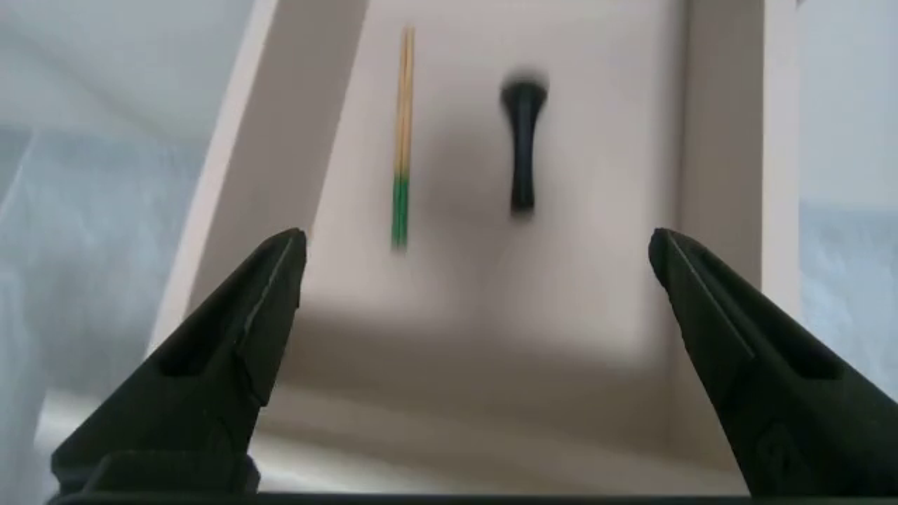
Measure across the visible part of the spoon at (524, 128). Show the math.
True size ≈ 13.8 cm
Opposite edges: (524, 76), (524, 212)
Size in pixels = 212 - 76 = 136 px
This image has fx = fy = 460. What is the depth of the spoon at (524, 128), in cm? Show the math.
Distance from the camera = focal length * true size / size in pixels = 460 * 13.8 / 136 = 46.7 cm
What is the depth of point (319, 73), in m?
0.413
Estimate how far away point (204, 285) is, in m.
0.291
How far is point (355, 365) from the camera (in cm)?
41.3
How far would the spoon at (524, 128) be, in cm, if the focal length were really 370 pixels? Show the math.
Distance from the camera = focal length * true size / size in pixels = 370 * 13.8 / 136 = 37.5 cm
